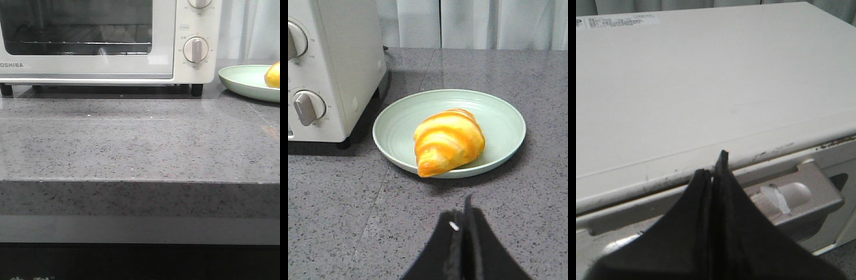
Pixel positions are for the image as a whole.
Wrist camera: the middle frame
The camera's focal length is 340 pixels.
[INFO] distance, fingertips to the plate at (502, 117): 0.373 m
